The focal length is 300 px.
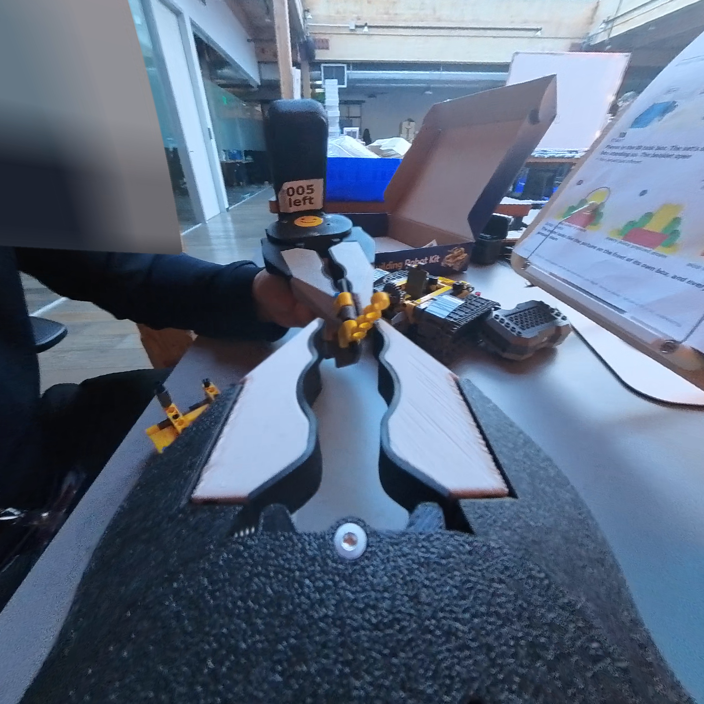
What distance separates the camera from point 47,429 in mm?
333

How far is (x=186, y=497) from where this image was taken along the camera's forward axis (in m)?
0.062

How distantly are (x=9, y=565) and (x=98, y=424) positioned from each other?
0.148 meters

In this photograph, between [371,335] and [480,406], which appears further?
[371,335]

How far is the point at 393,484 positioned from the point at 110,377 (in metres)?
0.509

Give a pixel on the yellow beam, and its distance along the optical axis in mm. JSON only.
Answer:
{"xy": [362, 320], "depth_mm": 148}

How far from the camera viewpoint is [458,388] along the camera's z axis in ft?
0.305

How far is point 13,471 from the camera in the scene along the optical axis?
10.56 inches

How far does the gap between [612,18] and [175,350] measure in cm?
832.9

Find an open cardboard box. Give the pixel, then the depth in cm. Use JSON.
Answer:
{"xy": [468, 164], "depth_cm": 61.2}

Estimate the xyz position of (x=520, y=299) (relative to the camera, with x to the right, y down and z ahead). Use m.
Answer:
(0.274, -0.085, 0.479)

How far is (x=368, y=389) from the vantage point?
0.980ft

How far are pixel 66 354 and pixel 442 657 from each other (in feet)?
6.778

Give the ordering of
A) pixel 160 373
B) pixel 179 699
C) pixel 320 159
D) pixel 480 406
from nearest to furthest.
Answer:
1. pixel 179 699
2. pixel 480 406
3. pixel 320 159
4. pixel 160 373

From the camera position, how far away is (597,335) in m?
0.378

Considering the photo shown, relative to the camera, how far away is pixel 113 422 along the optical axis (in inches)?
14.70

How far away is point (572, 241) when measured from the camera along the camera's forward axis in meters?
0.355

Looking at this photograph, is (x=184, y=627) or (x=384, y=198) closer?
(x=184, y=627)

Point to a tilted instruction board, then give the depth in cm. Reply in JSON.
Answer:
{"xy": [628, 213], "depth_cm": 30.9}

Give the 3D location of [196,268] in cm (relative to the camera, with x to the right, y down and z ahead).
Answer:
(-19.0, -10.2, 36.2)
